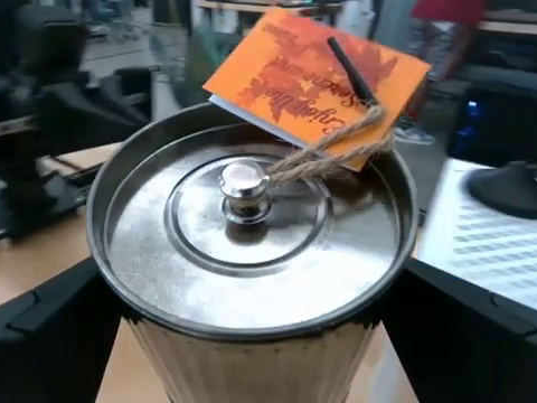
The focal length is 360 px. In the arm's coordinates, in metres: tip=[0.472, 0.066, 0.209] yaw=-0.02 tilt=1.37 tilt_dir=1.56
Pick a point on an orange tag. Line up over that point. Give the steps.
Orange tag: at (279, 83)
Going straight down, the gripper lands at: (253, 261)
Offset right in the picture ≈ 0.009 m
Offset up in the picture ≈ 0.025 m
Picture right, in the arm's axes = (cos(yaw), sin(yaw)) = (cos(-0.02), sin(-0.02)) = (1.000, -0.020)
Picture up, in the arm's axes = (-sin(yaw), cos(yaw)) = (0.020, 1.000)
Move = offset right × picture right + offset up × picture up = 0.009 × (1.000, -0.020) + 0.025 × (0.020, 1.000) = (0.009, 0.025) m
New position = tip + move = (0.472, 0.066) + (0.009, 0.025) = (0.481, 0.091) m
Distance to move = √(0.009² + 0.025²) = 0.027 m
Lined up to begin with (within 0.02 m)? 0.027 ≥ 0.02, so no
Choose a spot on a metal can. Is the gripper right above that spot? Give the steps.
Metal can: at (251, 266)
Going straight down, the gripper lands at: (253, 261)
Offset right in the picture ≈ -0.003 m
Offset up in the picture ≈ -0.021 m
Picture right, in the arm's axes = (cos(yaw), sin(yaw)) = (cos(-0.02), sin(-0.02)) = (1.000, -0.020)
Picture up, in the arm's axes = (-sin(yaw), cos(yaw)) = (0.020, 1.000)
Move = offset right × picture right + offset up × picture up = -0.003 × (1.000, -0.020) + (-0.021) × (0.020, 1.000) = (-0.003, -0.021) m
New position = tip + move = (0.472, 0.066) + (-0.003, -0.021) = (0.469, 0.045) m
Distance to move = √((-0.003)² + (-0.021)²) = 0.021 m
Lined up (within 0.02 m)? 0.021 ≥ 0.02, so no
